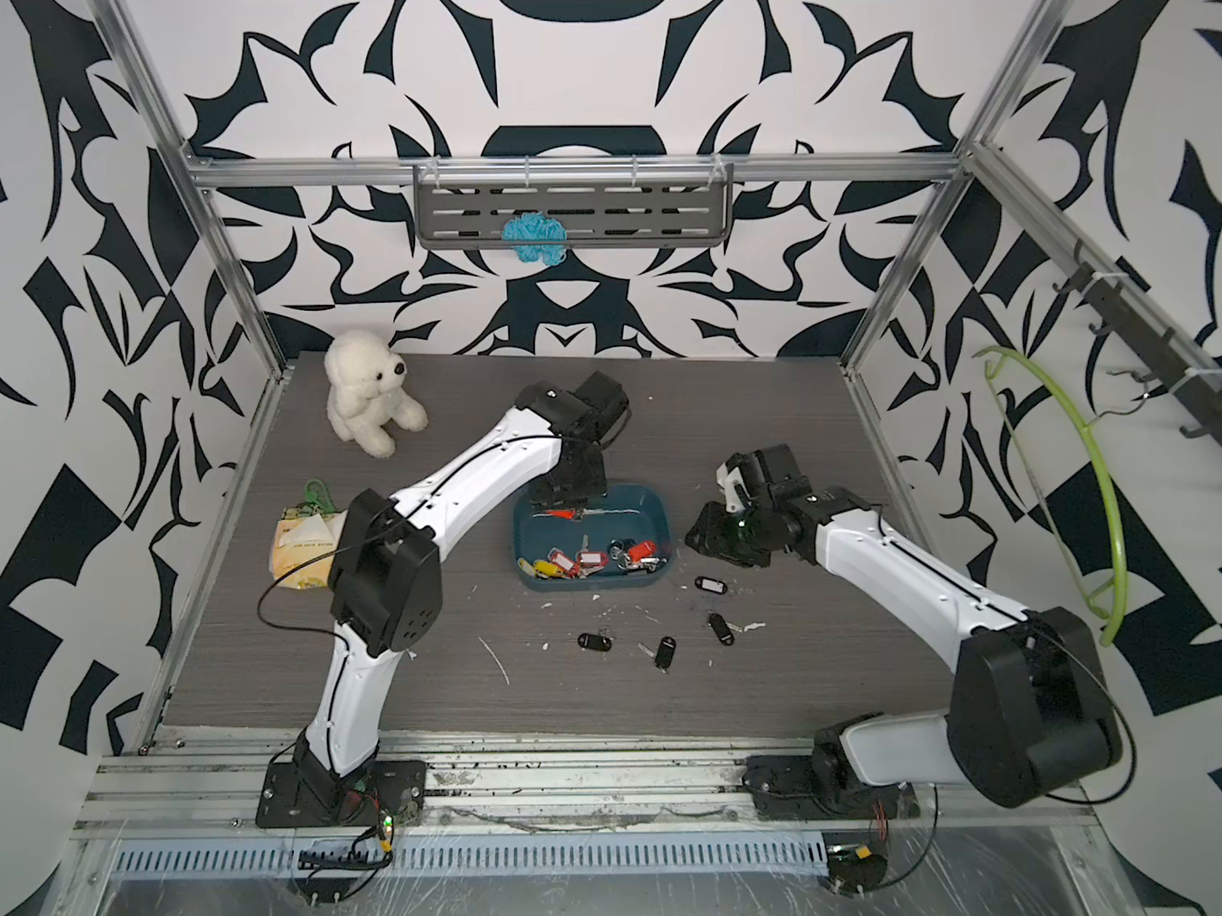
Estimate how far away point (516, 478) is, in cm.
59.4
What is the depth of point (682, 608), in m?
0.910
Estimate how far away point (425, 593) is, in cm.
52.1
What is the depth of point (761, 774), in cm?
76.0
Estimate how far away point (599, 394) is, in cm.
71.6
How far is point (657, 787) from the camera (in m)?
0.766
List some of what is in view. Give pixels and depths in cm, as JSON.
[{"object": "white teddy bear", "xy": [367, 396], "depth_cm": 97.9}]
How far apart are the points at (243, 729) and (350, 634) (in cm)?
39.6
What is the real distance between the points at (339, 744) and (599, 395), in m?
0.460
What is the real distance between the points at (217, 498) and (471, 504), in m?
0.736
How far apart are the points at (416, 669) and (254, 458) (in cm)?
52.9
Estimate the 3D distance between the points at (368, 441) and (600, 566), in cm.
45.0
